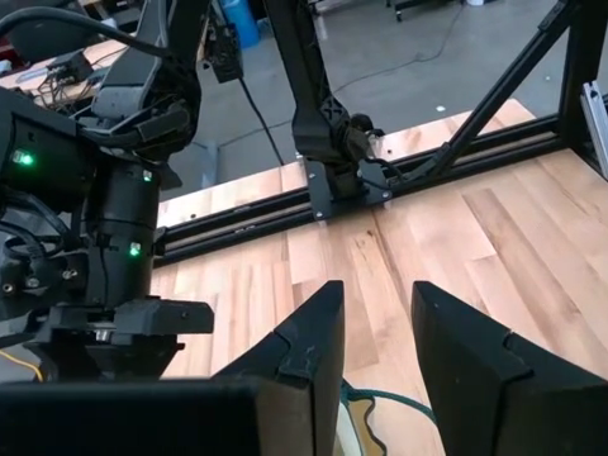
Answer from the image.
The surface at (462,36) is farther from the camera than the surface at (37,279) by 2754 millimetres.
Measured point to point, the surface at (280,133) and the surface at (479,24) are 1867 millimetres apart.
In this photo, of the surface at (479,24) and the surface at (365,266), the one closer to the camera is the surface at (365,266).
